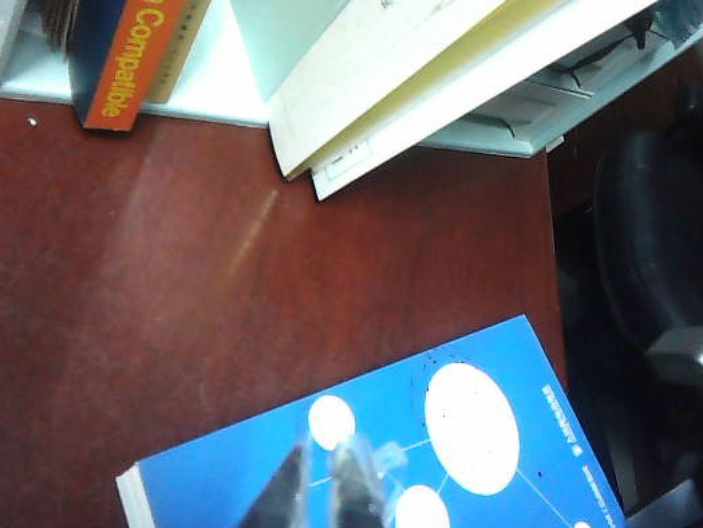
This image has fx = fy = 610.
> Working up from the photo's lower edge, would the bookshelf at (x=216, y=90) be met sooner than the blue book at (x=484, y=460)?
No
> Between saying the bookshelf at (x=216, y=90) is on the photo's right and saying it is on the photo's left, which is accurate, the first or the second?
The second
> Would the centre of the photo get closer to the blue book at (x=484, y=460) if the blue book at (x=484, y=460) were nudged slightly leftward?
Yes
> Which way do you tap the bookshelf at (x=216, y=90), left or right in this view, to open the gap between it and the blue book at (x=484, y=460)?
Left
